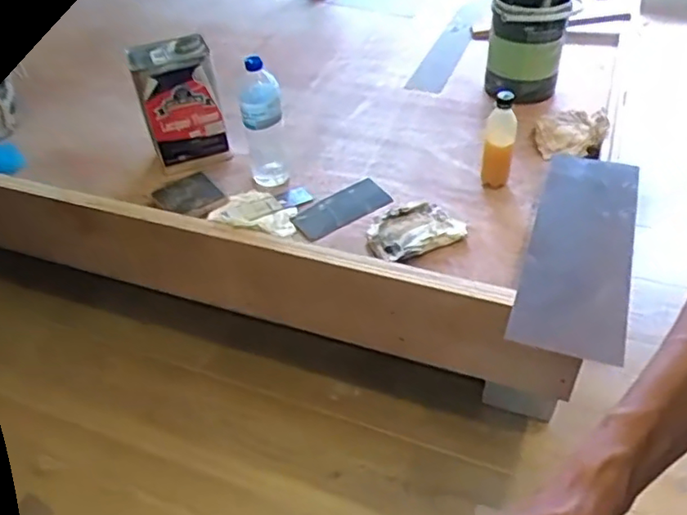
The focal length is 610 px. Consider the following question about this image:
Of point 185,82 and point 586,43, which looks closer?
point 185,82

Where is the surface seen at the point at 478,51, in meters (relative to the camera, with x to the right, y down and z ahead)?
(0.341, -0.521, 1.553)

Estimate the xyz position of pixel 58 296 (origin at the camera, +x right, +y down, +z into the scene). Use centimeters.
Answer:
(-68.1, 9.3, 146.5)

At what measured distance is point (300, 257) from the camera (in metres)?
1.033

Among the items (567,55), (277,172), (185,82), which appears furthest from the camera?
(567,55)

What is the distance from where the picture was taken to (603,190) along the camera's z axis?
3.639ft

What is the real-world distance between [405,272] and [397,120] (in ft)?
1.585

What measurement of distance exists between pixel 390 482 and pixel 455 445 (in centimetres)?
14.6

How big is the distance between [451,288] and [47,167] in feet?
2.955

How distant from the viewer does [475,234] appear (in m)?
1.106

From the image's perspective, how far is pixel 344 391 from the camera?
1.292 meters

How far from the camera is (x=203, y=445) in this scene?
3.993 ft

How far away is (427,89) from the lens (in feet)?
4.802

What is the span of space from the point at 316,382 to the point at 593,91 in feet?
3.124

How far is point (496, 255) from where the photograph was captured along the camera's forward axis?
107.3cm

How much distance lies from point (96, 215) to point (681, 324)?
1013 millimetres

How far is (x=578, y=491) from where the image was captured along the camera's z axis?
0.316 m

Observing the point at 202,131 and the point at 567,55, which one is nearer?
the point at 202,131

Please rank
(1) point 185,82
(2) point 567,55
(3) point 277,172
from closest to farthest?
(1) point 185,82, (3) point 277,172, (2) point 567,55

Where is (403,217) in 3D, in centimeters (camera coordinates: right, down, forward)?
(10.9, -7.2, 111.5)

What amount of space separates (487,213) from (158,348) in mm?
788

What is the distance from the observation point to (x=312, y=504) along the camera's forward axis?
1.129m

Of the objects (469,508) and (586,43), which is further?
(586,43)
